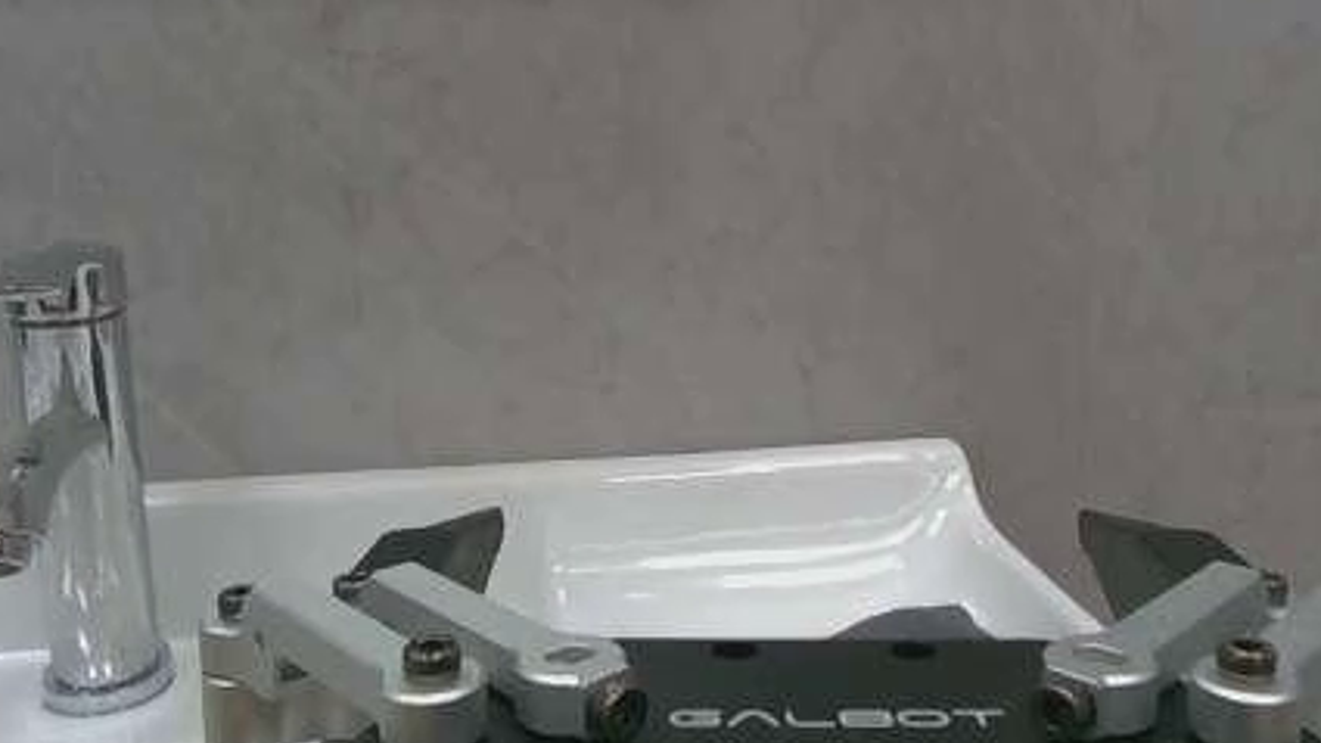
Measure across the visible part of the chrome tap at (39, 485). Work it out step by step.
Actual span ≈ 19.0 cm
Edges: (11, 259), (67, 712)
Span in pixels = sqrt((67 - 11)^2 + (712 - 259)^2) = 456 px
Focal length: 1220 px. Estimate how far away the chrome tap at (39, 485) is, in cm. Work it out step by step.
Distance = focal length * actual span / span in pixels = 1220 * 19.0 / 456 = 50.8 cm
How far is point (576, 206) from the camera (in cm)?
58.9
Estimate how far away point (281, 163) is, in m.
0.56
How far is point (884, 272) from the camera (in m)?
0.63
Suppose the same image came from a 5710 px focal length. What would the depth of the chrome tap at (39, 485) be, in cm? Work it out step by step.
Distance = focal length * actual span / span in pixels = 5710 * 19.0 / 456 = 237.9 cm
